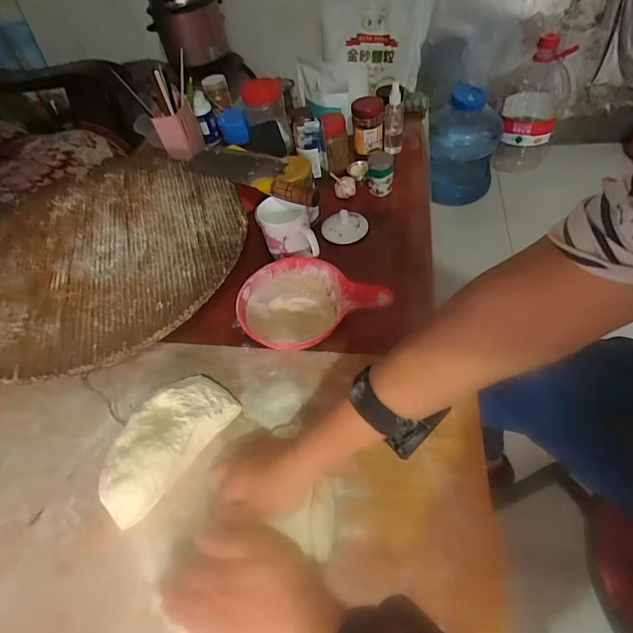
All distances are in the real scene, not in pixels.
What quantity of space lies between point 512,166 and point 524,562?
1.42 m

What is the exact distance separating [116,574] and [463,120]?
1.56 m

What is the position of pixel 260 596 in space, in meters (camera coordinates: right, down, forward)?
(-0.046, 0.227, 0.312)

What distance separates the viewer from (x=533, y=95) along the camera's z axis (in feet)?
4.54

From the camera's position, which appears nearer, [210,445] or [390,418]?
[390,418]

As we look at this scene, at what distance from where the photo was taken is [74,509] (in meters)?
0.44

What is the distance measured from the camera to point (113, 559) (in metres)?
0.41

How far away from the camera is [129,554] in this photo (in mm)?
411

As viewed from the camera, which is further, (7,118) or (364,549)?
(7,118)

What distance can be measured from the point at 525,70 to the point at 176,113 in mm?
1266

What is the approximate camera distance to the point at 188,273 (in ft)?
1.74

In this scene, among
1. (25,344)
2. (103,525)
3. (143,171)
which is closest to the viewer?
(103,525)

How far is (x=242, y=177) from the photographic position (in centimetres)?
68.9

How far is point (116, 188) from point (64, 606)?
60.2 cm

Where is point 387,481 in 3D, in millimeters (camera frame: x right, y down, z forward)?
(75, 174, 404)

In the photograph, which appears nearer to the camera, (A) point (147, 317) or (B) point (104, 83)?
(A) point (147, 317)

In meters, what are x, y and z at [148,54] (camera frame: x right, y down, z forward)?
(-0.711, -1.108, 1.627)

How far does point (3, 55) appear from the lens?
1375mm

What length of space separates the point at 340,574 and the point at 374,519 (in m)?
0.06

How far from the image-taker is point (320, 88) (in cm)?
73.4

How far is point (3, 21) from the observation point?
1.32 m

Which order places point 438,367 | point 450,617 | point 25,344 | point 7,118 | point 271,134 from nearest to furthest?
point 438,367
point 450,617
point 25,344
point 271,134
point 7,118

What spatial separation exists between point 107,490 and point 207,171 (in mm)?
540
